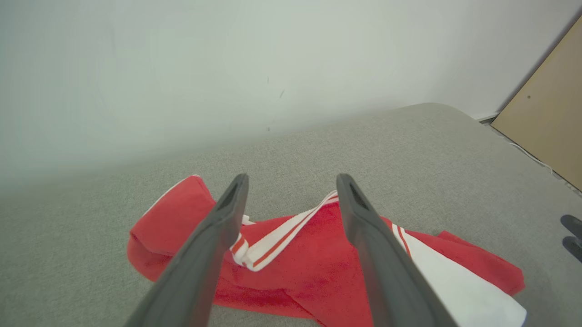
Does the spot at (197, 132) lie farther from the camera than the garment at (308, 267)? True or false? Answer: True
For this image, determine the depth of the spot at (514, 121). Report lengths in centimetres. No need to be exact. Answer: About 95 cm
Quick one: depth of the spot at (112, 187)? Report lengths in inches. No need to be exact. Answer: About 11 in
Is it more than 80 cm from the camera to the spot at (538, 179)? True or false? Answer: False
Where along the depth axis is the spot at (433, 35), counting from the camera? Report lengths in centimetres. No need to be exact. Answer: About 53 cm
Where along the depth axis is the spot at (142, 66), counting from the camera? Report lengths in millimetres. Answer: About 323 mm
